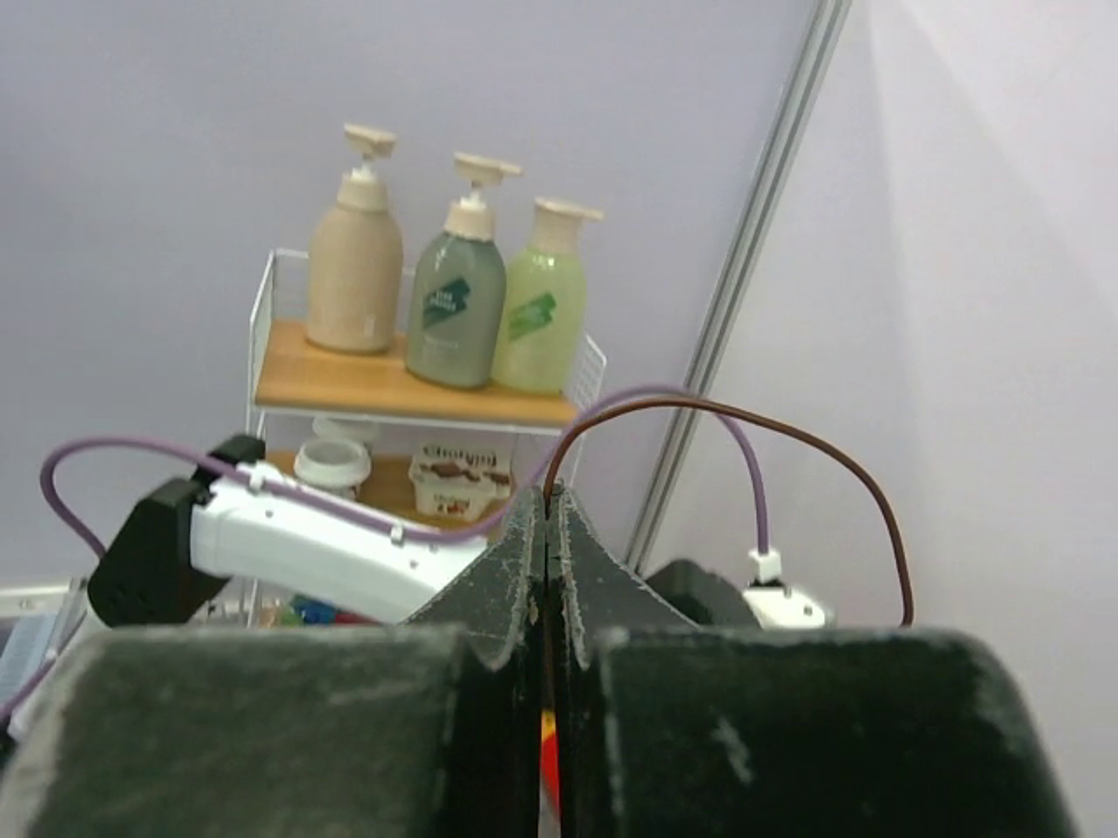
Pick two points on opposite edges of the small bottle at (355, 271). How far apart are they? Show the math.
Physical size: about 20.4 cm
Edges: (352, 351), (361, 127)
Apparent size = sqrt((361 - 352)^2 + (351 - 127)^2) = 224 px
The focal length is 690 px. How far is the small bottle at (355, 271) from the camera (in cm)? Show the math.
Distance from the camera = focal length * physical size / apparent size = 690 * 20.4 / 224 = 62.8 cm
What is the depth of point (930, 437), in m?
0.684
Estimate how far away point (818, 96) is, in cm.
84.2
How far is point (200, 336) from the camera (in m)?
0.767
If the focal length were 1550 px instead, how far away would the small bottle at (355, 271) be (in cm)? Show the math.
Distance from the camera = focal length * physical size / apparent size = 1550 * 20.4 / 224 = 141.2 cm
